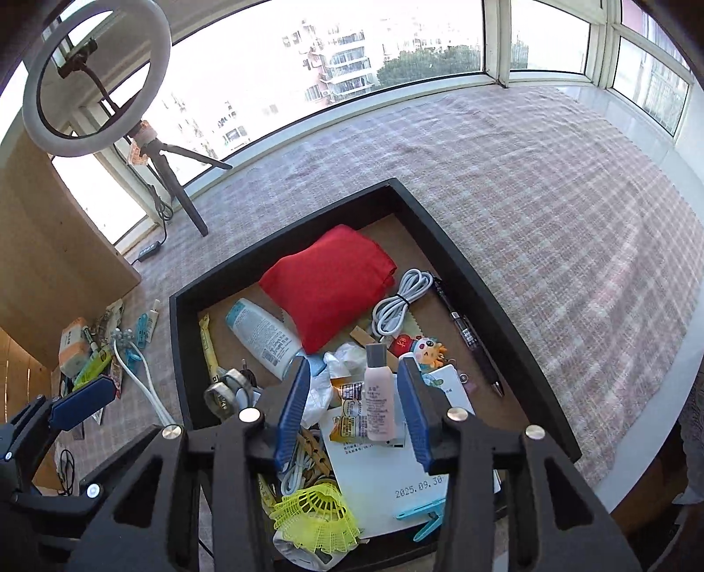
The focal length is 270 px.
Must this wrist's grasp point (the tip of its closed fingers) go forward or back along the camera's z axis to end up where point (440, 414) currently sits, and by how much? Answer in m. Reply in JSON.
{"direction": "back", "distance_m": 0.053}

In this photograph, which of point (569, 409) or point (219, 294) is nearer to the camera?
point (569, 409)

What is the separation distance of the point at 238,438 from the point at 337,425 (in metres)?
0.145

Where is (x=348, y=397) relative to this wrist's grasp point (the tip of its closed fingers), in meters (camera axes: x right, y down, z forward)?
(-0.005, 0.044, 0.071)

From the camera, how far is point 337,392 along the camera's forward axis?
0.204 m

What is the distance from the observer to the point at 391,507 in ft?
0.513

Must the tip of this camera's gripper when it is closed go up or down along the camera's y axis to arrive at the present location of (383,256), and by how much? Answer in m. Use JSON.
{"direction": "up", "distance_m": 0.072}

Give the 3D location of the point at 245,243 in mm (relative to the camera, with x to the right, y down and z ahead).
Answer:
(-152, -70, 360)

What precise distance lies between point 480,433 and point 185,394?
267 millimetres

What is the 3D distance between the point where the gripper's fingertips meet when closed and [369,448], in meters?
0.098

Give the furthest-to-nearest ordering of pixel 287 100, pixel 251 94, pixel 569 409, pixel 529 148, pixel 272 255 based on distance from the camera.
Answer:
pixel 287 100 → pixel 251 94 → pixel 529 148 → pixel 272 255 → pixel 569 409

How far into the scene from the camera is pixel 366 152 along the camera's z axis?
15.72 inches

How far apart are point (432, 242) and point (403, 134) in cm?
27.1

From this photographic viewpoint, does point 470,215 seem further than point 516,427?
Yes

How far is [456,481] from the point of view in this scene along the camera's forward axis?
50 millimetres

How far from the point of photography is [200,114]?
363mm

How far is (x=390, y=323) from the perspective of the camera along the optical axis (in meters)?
0.240

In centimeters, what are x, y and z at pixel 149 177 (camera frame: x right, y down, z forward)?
(-38.9, -22.2, 37.6)

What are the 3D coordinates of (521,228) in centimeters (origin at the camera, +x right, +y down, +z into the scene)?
(20.8, -8.0, 28.2)

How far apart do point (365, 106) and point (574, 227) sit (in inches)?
17.49

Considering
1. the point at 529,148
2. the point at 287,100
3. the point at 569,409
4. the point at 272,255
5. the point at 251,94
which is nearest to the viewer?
the point at 569,409

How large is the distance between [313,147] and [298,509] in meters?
0.513

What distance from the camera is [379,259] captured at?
259mm

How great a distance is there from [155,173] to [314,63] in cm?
37.6

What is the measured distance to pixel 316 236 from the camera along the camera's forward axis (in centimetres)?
30.5

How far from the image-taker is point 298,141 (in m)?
0.460

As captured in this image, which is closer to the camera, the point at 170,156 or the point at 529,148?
the point at 529,148
